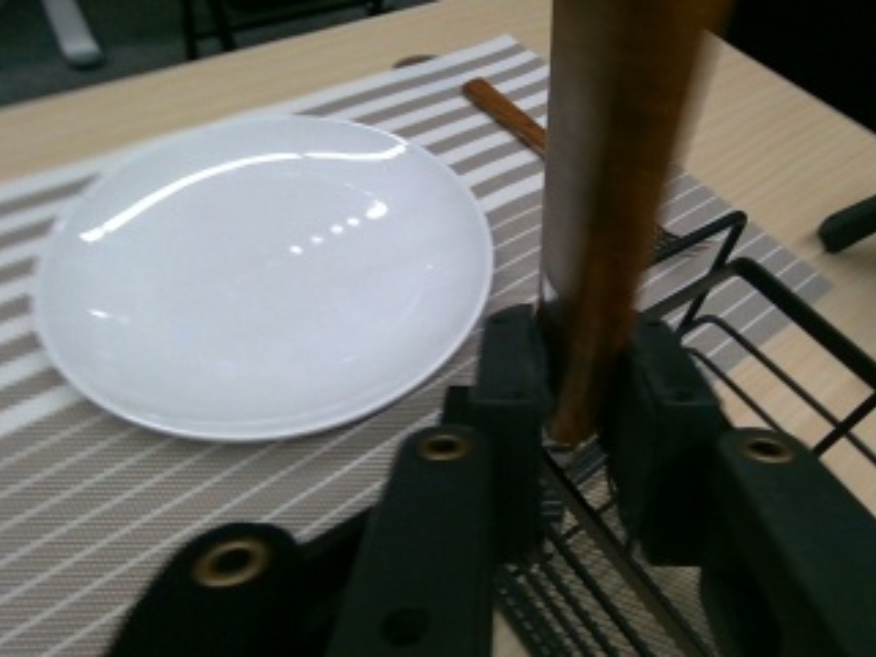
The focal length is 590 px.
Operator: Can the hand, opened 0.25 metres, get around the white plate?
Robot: yes
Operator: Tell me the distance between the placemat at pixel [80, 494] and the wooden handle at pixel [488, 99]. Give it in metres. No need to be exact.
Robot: 0.30
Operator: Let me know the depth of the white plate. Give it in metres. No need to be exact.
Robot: 0.28
